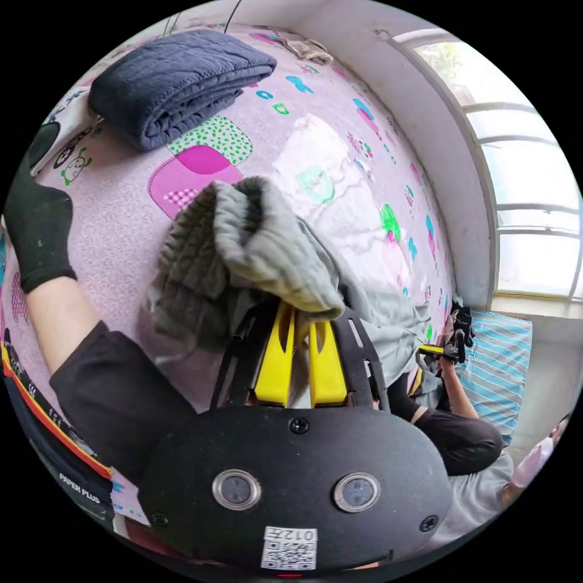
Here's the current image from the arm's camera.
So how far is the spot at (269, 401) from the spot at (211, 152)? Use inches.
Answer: 10.6 in
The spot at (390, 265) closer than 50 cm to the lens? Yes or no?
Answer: yes
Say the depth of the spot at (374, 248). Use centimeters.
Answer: 33.3 cm
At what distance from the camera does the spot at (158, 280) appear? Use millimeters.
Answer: 144 mm
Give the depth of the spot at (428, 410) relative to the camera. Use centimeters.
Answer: 31.4 cm
